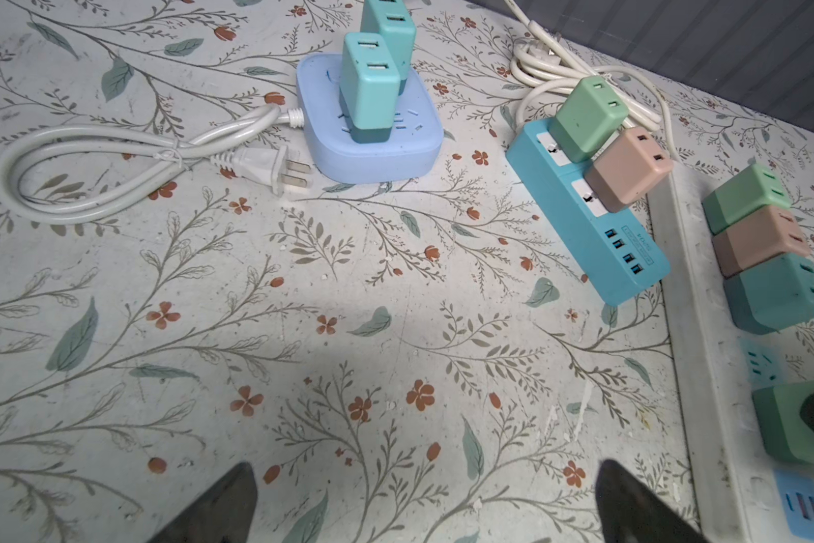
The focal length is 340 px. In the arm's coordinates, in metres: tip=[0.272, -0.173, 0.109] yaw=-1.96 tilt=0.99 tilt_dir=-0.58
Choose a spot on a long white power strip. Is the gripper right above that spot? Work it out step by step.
Long white power strip: pixel (697, 350)
Spot straight below the gripper: (368, 485)
Gap right in the picture ≈ 0.233 m
Gap up in the picture ≈ 0.079 m
Picture right, in the arm's axes = (cos(yaw), sin(yaw)) = (cos(-1.96), sin(-1.96)) = (-0.379, -0.925)
Picture up, in the arm's axes = (-sin(yaw), cos(yaw)) = (0.925, -0.379)
Move = gap right * picture right + gap up * picture up = 0.233 * (-0.379, -0.925) + 0.079 * (0.925, -0.379) = (-0.015, -0.245) m
Target = tip + move = (0.272, -0.173) + (-0.015, -0.245) = (0.257, -0.418) m
Distance to move = sqrt((-0.015)^2 + (-0.245)^2) = 0.245 m
Lined up (within 0.02 m)? 0.245 >= 0.02, so no
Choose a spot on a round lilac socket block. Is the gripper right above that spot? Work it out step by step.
Round lilac socket block: pixel (375, 154)
Spot straight below the gripper: (368, 485)
Gap right in the picture ≈ -0.014 m (measured parallel to the ground, though from here the point appears right of the landing spot)
Gap up in the picture ≈ 0.184 m
Picture right, in the arm's axes = (cos(yaw), sin(yaw)) = (cos(-1.96), sin(-1.96)) = (-0.379, -0.925)
Picture up, in the arm's axes = (-sin(yaw), cos(yaw)) = (0.925, -0.379)
Move = gap right * picture right + gap up * picture up = -0.014 * (-0.379, -0.925) + 0.184 * (0.925, -0.379) = (0.176, -0.057) m
Target = tip + move = (0.272, -0.173) + (0.176, -0.057) = (0.448, -0.230) m
Distance to move = sqrt(0.176^2 + (-0.057)^2) = 0.185 m
Lined up (within 0.02 m)? 0.185 >= 0.02, so no
